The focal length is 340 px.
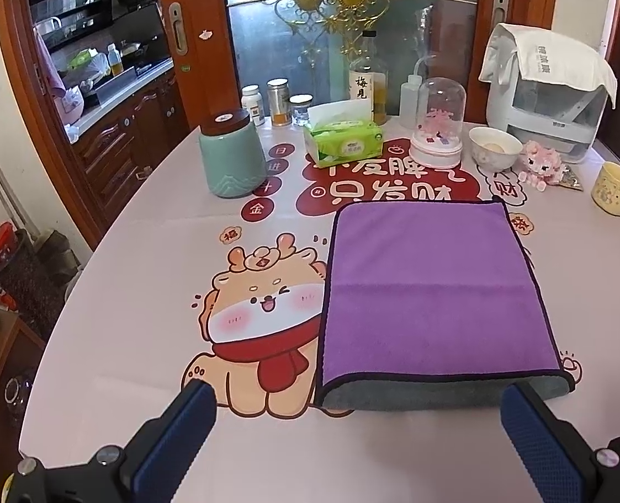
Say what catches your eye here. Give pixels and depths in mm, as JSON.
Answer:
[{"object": "plush toy", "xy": [542, 166], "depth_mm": 525}, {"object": "tissue box", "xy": [343, 140], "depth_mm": 604}, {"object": "purple towel", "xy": [429, 289], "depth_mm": 407}, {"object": "white appliance", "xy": [551, 96], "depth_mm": 537}, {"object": "yellow mug", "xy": [616, 187], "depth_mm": 449}, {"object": "teal jar", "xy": [233, 153], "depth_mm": 539}]

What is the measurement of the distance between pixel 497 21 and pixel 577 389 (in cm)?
80.1

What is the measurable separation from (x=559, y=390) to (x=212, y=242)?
20.37 inches

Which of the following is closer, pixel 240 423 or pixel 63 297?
pixel 240 423

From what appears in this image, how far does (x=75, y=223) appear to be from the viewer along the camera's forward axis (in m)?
1.242

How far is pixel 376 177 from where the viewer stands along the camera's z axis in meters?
0.601

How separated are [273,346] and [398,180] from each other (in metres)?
0.374

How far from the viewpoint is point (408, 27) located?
26.33 inches

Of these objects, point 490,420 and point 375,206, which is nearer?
point 490,420

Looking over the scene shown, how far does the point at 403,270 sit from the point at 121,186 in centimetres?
157.9

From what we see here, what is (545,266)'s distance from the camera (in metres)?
0.417

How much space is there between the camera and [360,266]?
1.463 ft

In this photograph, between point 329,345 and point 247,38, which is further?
point 247,38

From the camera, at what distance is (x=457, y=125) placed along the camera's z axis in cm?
56.5

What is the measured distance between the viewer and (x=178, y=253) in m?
0.515

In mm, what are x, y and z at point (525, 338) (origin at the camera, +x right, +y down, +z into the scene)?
(258, 101, 339)

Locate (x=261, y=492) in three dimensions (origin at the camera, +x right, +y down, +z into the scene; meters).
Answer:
(-0.054, 0.228, 0.265)

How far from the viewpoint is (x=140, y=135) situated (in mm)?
1635
